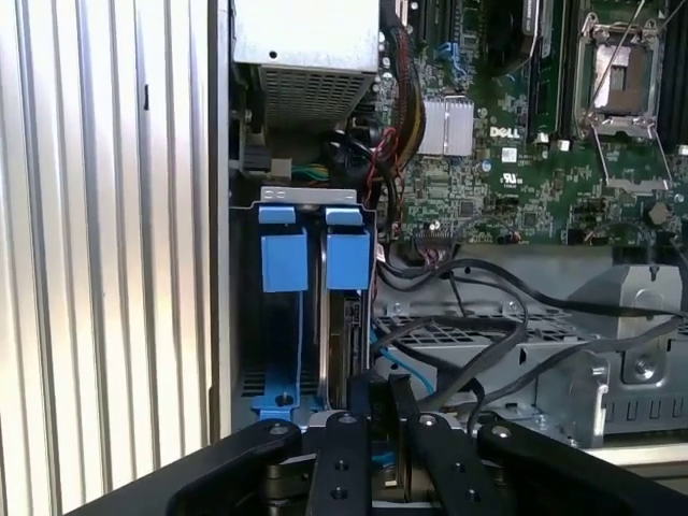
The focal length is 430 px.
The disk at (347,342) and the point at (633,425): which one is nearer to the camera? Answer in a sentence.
In the depth comparison of the disk at (347,342) and the point at (633,425), the closer one is the disk at (347,342).
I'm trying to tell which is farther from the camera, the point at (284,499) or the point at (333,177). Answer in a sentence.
Between the point at (333,177) and the point at (284,499), the one that lies farther from the camera is the point at (333,177).
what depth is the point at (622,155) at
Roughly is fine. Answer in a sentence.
The z-distance from the camera to the point at (622,155) is 15 inches.
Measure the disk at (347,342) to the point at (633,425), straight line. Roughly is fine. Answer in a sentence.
The direct distance between the disk at (347,342) and the point at (633,425) works out to 9 inches.
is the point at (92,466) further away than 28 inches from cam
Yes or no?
No
